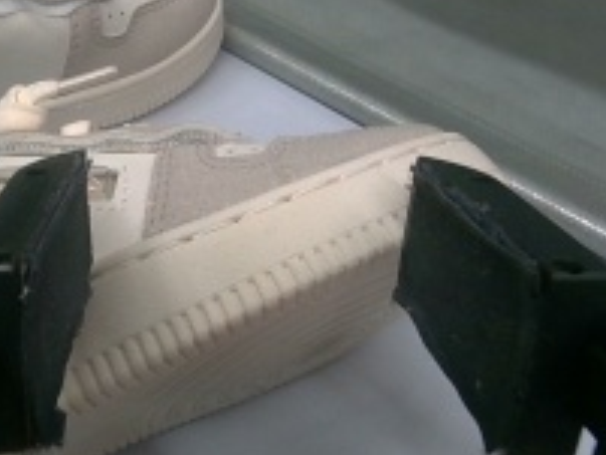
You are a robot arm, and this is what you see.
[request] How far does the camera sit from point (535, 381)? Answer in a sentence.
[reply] The distance from the camera to point (535, 381) is 0.079 meters.
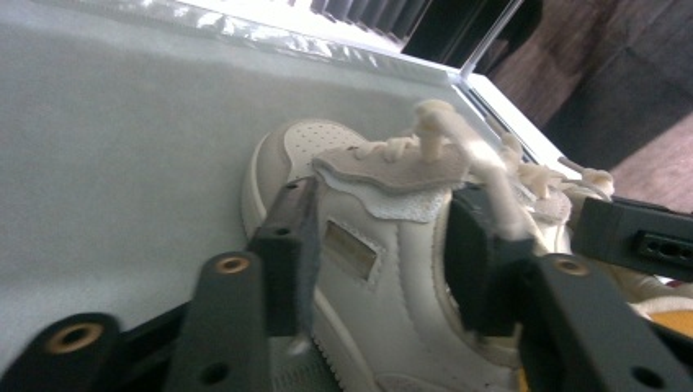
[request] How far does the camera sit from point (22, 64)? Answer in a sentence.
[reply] The distance from the camera to point (22, 64) is 0.151 meters.
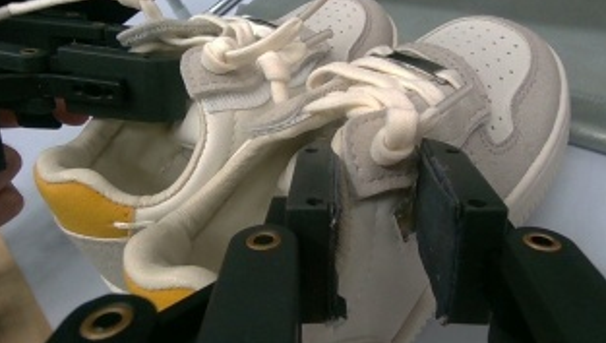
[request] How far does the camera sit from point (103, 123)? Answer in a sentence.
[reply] The distance from the camera to point (103, 123) is 0.151 meters.
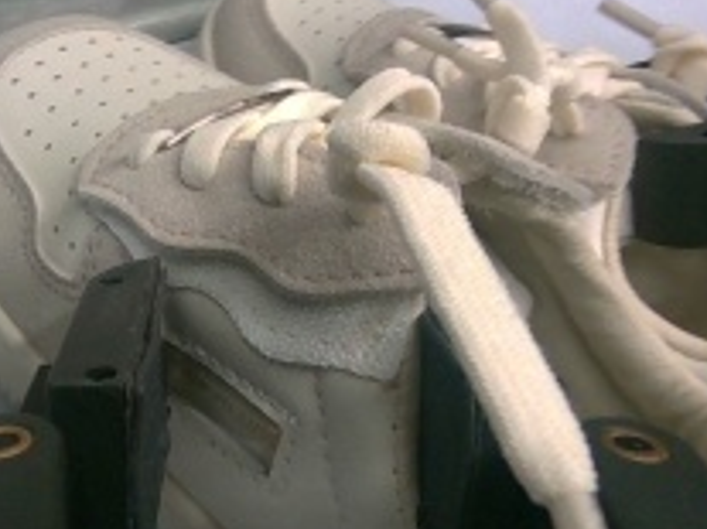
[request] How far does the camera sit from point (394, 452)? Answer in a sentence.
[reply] The distance from the camera to point (394, 452) is 0.083 meters.
